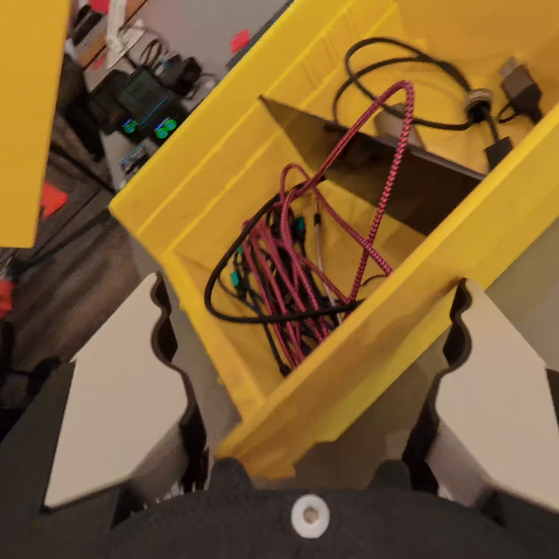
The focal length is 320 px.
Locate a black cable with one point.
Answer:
(402, 55)

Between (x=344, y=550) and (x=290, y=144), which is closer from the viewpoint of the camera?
(x=344, y=550)

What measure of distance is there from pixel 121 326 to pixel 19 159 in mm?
210

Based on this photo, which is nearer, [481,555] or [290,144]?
[481,555]

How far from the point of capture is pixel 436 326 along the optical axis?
0.150m

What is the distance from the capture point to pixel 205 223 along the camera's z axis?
27.2 cm

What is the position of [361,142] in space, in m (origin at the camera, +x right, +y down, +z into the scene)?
(0.048, -0.077, 0.181)

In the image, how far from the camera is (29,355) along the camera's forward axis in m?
2.109

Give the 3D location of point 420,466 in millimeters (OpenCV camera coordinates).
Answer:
(69, 90, 142)

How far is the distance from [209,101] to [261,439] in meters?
0.225

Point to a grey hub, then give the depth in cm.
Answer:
[390, 121], 22.2 cm

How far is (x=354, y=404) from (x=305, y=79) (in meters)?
0.242

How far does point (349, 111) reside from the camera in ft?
0.891

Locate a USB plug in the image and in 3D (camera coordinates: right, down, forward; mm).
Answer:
(518, 82), at (154, -125, 195)

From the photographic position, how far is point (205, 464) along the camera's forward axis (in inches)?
8.49

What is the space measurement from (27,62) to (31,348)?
8.018 ft

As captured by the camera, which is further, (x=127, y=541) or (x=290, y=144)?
(x=290, y=144)

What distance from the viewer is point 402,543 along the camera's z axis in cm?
4.3

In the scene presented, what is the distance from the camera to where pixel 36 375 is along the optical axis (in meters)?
1.871

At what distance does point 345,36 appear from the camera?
25.5 cm
